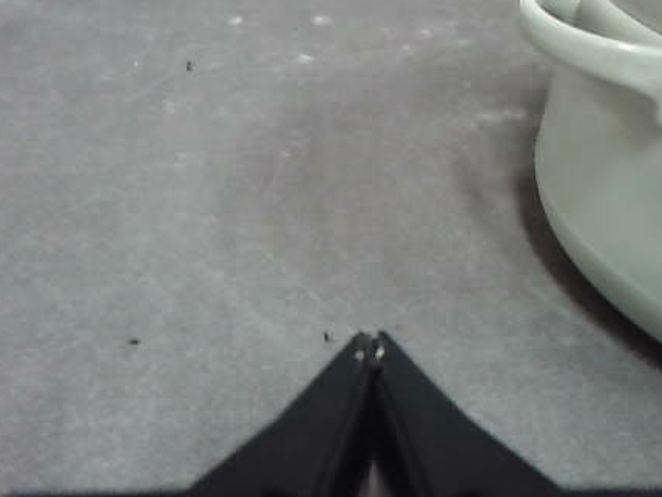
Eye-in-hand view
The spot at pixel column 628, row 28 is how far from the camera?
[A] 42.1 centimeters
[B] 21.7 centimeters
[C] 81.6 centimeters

[B] 21.7 centimeters

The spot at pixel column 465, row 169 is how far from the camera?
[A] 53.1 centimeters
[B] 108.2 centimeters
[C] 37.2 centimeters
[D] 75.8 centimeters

[C] 37.2 centimeters

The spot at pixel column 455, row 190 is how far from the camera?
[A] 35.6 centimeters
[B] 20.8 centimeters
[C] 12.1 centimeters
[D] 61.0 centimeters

[A] 35.6 centimeters

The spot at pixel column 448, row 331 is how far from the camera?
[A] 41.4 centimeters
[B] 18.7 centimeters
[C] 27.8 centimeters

[C] 27.8 centimeters

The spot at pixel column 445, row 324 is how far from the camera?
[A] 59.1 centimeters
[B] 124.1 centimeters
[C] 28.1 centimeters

[C] 28.1 centimeters

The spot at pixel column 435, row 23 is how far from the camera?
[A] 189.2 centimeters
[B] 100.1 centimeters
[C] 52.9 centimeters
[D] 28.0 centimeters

[C] 52.9 centimeters

